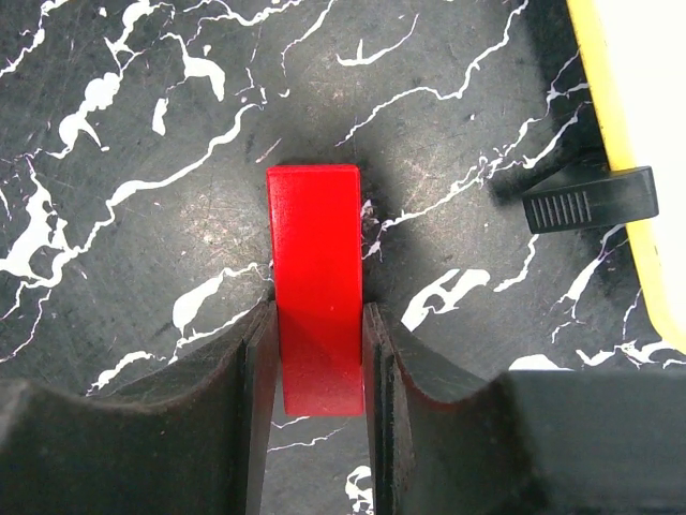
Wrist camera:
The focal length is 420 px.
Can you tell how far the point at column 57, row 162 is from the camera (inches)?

Around 5.5 in

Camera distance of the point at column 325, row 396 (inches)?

Around 5.8 in

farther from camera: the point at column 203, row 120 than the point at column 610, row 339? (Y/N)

N

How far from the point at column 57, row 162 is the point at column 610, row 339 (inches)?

Around 8.1 in

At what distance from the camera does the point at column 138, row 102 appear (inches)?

Around 5.3 in

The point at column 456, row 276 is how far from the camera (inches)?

Around 5.9 in

